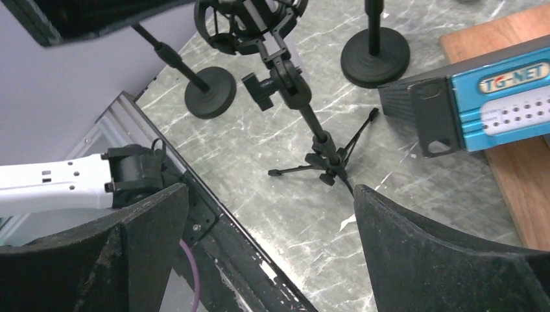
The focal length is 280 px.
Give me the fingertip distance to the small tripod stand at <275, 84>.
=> About 7.1 cm
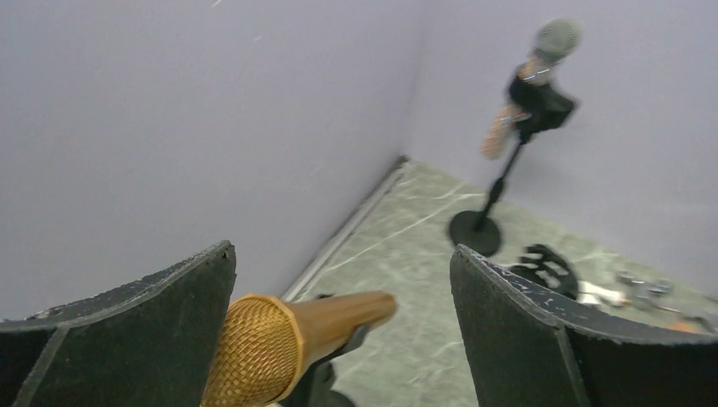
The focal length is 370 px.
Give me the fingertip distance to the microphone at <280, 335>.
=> About 5.0 cm
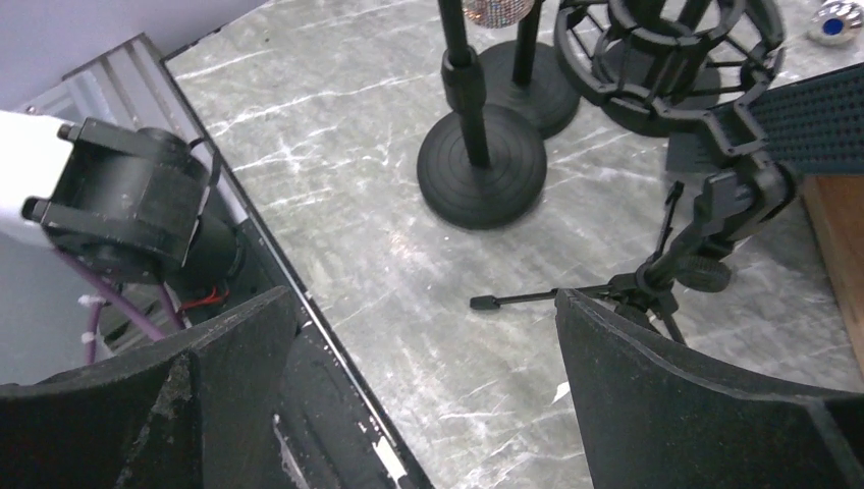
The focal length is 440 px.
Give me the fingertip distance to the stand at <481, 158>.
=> About 21.7 cm
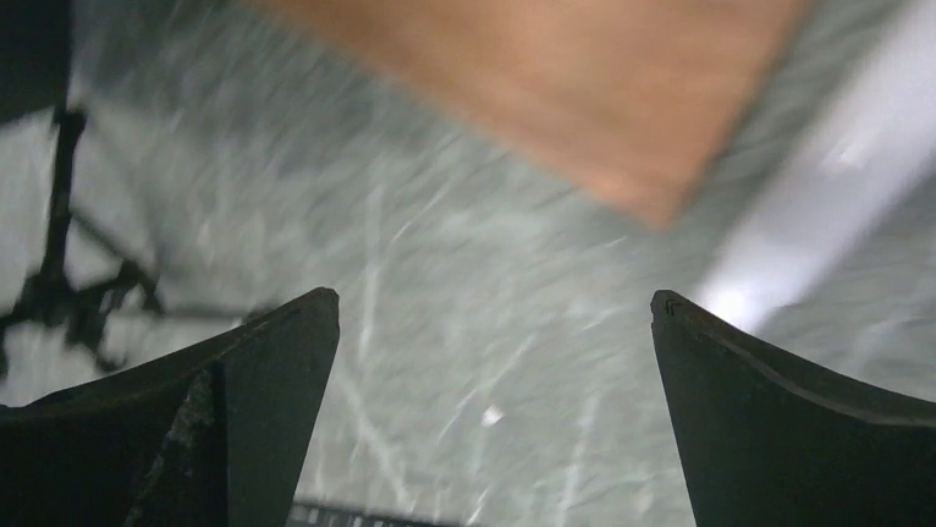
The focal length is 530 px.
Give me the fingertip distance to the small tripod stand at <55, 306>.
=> About 28.5 cm
